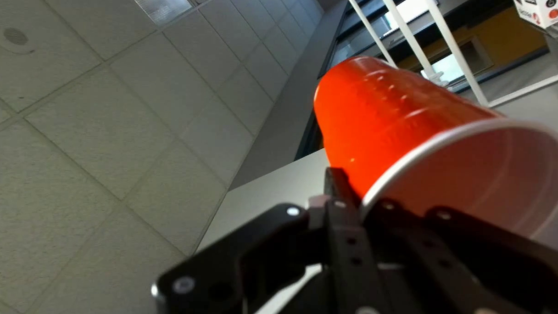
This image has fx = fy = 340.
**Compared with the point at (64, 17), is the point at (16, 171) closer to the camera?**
Yep

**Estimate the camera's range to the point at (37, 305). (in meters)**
1.39

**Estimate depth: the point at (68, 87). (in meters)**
1.81

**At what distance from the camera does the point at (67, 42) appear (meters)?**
1.89

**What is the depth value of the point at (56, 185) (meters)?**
1.60

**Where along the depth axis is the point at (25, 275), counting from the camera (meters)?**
1.39

